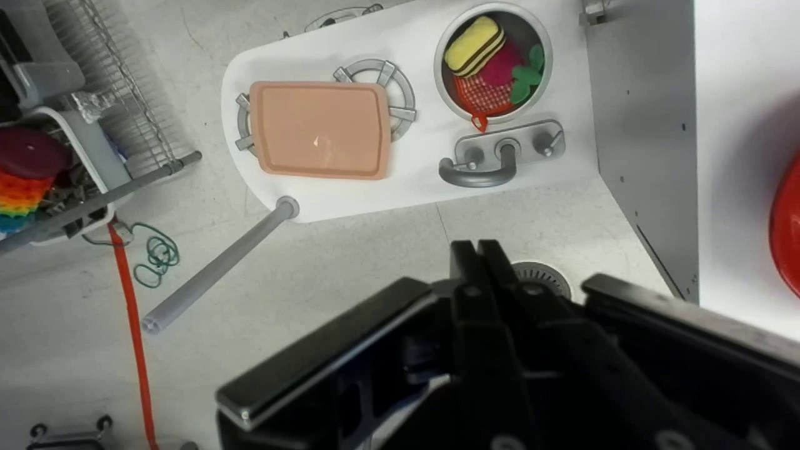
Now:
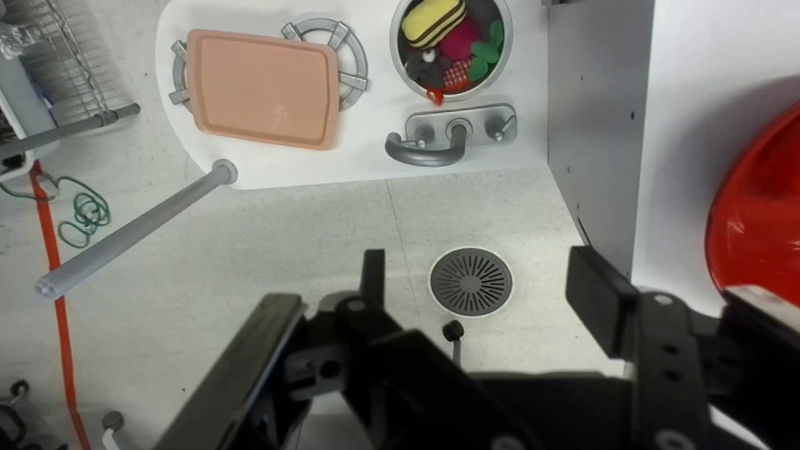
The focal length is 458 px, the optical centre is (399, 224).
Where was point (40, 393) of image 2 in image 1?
[122, 427]
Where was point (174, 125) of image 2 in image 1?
[240, 169]
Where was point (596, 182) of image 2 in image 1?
[653, 190]
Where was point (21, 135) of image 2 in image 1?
[103, 189]
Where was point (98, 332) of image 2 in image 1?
[172, 366]
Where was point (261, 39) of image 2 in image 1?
[315, 83]
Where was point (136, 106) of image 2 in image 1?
[198, 153]
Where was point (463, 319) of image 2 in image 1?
hidden
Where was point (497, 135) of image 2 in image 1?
[546, 151]
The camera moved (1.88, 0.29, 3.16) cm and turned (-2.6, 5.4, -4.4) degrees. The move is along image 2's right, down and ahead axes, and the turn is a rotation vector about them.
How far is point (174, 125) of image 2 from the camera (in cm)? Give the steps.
Match in image 1: (240, 169)
Lens distortion: small
Without the rotation = (240, 169) rotated by (2.6, -5.4, 4.4) degrees = (194, 131)
Parallax in x = 194 - 174 = 20 px
Pixels from centre = 194 - 399 = -205 px
Depth = (focal length * move right - pixels from centre * move ahead) / parallax = (458 * 1.88 - (-205) * 3.16) / 20 = (861.04 - (-647.8)) / 20 = 1508.84 / 20 = 75.4 cm
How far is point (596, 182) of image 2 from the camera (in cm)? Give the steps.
Match in image 1: (653, 190)
Lens distortion: small
Without the rotation = (653, 190) rotated by (2.6, -5.4, 4.4) degrees = (602, 188)
Parallax in x = 602 - 596 = 6 px, too small to triangulate
Estimated depth ~ 38.3 cm
